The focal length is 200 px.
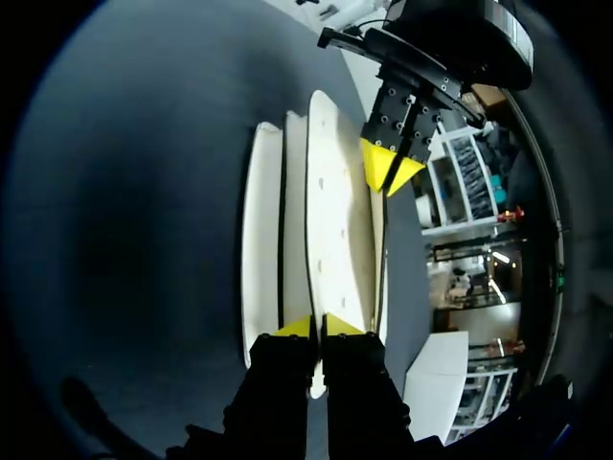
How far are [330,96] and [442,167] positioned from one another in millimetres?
2615

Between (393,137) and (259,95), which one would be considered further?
(259,95)

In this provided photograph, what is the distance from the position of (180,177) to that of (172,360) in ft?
0.37

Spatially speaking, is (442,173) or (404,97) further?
(442,173)

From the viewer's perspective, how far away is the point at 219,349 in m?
0.11

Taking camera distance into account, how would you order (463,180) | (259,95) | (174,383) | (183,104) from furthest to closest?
(463,180), (259,95), (183,104), (174,383)

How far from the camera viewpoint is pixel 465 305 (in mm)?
2839

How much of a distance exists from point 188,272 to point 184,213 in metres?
0.04

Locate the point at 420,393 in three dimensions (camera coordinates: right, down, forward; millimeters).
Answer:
(237, 358, 318)

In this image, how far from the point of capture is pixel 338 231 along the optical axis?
0.444 ft

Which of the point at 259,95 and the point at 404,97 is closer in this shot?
the point at 404,97

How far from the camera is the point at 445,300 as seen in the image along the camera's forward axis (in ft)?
10.40

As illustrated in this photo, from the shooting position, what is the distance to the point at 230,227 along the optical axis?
0.13 metres

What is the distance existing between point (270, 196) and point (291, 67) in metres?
0.23

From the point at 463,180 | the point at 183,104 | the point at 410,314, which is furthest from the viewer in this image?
the point at 463,180

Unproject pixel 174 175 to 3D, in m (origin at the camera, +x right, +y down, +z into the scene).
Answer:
(-0.090, -0.039, 0.101)

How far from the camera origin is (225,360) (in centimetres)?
10.6

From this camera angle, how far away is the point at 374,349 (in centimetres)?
7.3

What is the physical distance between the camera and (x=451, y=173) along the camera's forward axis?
6.900 ft

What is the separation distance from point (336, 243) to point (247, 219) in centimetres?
6.4

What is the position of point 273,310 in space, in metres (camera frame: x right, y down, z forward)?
(-0.030, 0.050, 0.131)

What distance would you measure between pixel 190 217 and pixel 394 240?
34.7cm

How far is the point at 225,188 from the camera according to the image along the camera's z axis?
130mm
